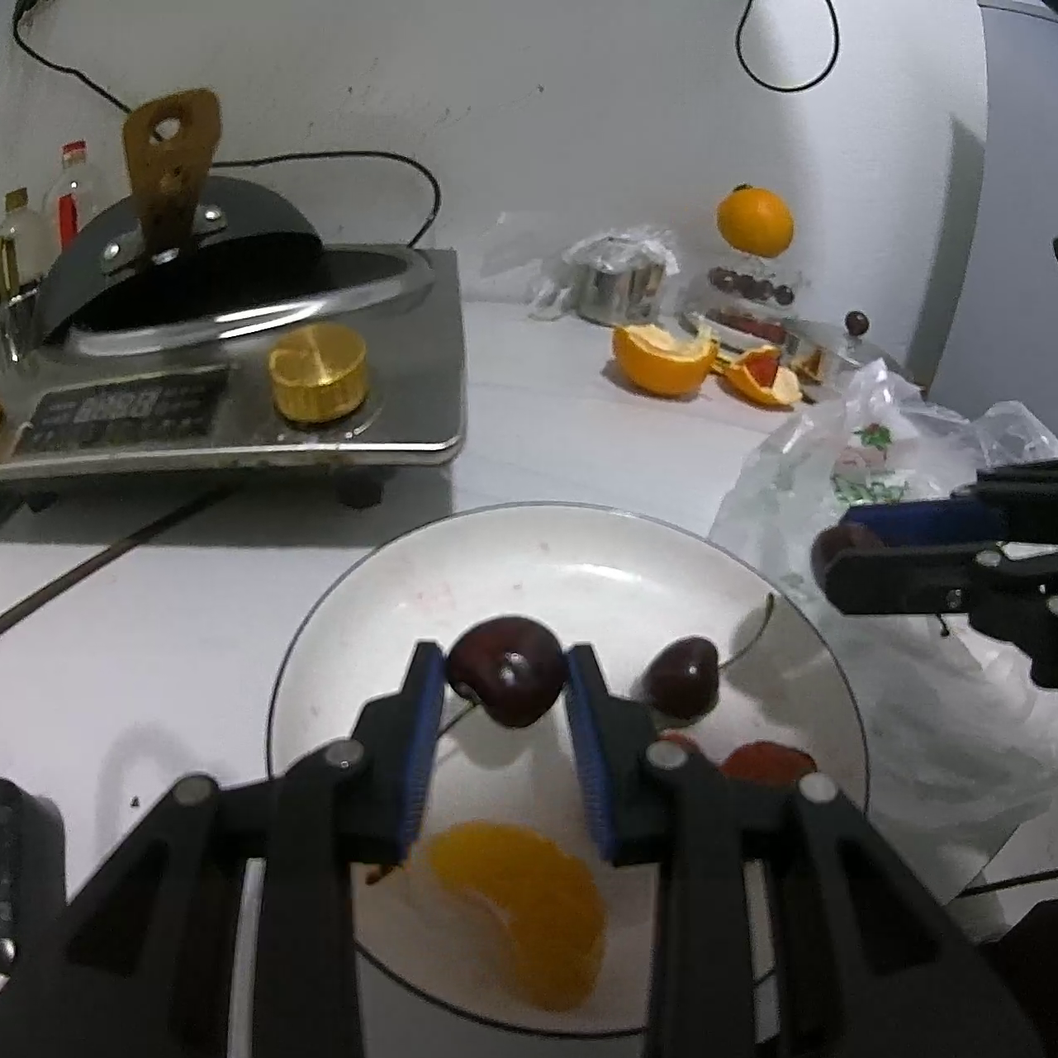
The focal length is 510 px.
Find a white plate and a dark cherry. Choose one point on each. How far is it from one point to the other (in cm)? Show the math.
White plate: pixel (620, 583), depth ≈ 20.3 cm
Dark cherry: pixel (505, 665), depth ≈ 10.9 cm
Difference across the image ≈ 4.9 cm
Depth difference = 20.3 - 10.9 = 9.4 cm
Total distance = √(difference across the image² + depth difference²) = √(4.9² + 9.4²) = 10.6 cm
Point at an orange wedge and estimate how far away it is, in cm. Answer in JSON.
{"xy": [661, 363], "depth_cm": 36.4}
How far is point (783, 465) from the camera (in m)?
0.25
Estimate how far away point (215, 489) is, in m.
0.25
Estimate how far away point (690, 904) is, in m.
0.05
